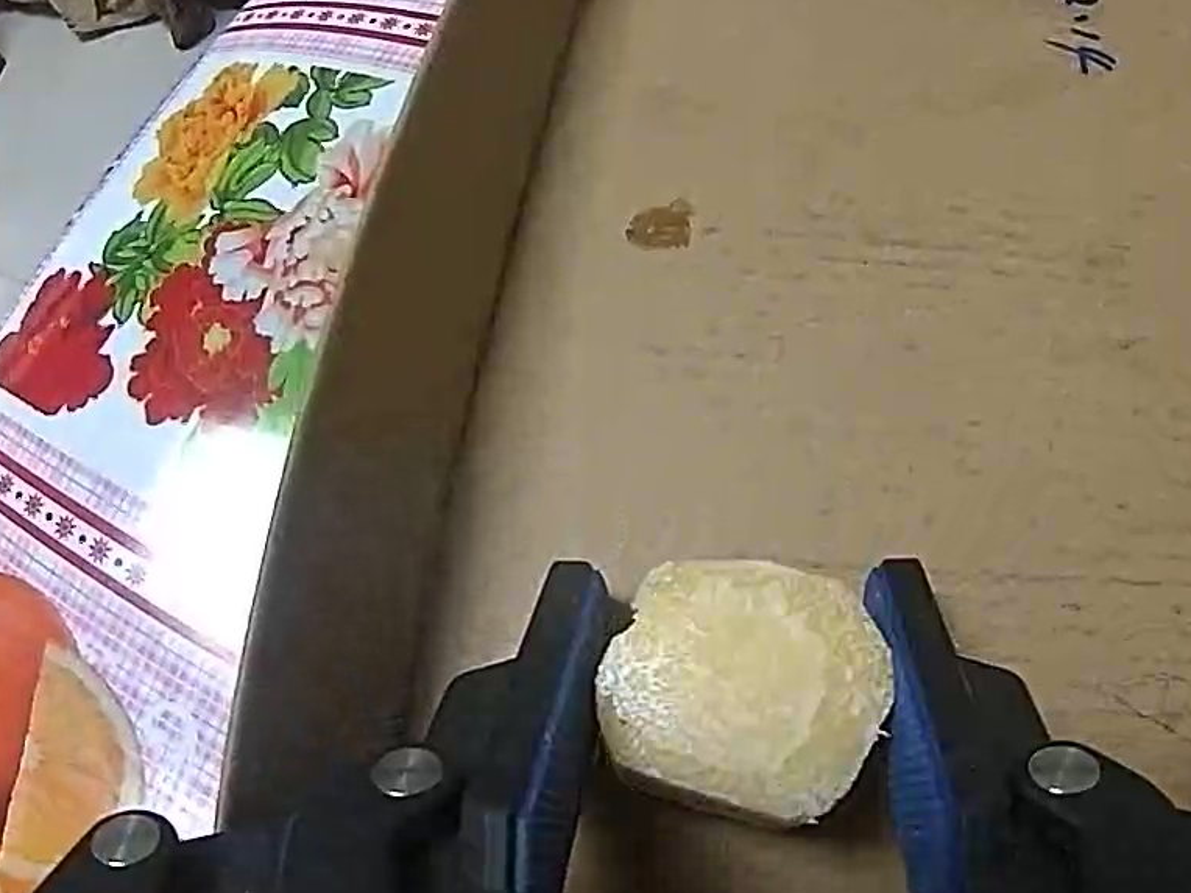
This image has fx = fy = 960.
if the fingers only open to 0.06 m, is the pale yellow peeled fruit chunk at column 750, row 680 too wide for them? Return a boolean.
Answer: False
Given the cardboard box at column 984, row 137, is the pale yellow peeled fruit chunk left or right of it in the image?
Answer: Left
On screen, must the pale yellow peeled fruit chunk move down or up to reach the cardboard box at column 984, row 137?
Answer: Up
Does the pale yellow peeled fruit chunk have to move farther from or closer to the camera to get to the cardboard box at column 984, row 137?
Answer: Farther
